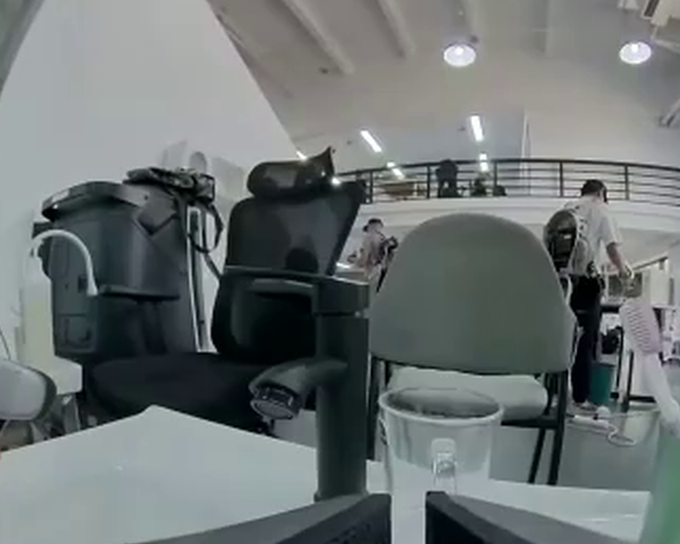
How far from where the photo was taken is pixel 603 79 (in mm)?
4171

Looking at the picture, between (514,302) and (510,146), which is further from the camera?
(510,146)

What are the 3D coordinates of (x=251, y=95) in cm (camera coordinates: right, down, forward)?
(-97.1, -186.8, 332.3)

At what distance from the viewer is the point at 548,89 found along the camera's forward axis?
4690 millimetres

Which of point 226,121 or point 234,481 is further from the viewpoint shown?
point 226,121

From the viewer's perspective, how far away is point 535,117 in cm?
487.0

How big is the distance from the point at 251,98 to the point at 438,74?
12.268ft

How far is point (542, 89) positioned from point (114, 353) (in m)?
6.694

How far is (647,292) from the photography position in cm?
149.6

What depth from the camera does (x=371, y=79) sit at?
5.698 metres

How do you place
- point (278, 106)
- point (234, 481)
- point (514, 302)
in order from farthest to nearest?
point (278, 106) > point (514, 302) > point (234, 481)

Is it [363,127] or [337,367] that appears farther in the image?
[363,127]

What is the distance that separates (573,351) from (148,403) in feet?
2.671

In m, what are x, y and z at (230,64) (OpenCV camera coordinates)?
(-1.148, -2.095, 3.059)

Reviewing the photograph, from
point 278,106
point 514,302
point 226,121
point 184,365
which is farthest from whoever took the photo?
point 278,106

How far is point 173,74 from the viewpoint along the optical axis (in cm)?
249.8

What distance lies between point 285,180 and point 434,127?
5507 mm

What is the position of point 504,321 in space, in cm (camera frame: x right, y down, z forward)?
(27.9, 7.9, 49.1)

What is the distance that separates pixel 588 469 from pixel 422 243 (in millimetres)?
1361

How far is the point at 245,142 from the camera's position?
3.221 m

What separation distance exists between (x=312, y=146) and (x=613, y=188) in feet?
18.775

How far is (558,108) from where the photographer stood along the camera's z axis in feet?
15.271

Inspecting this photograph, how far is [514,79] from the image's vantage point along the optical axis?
192.61 inches
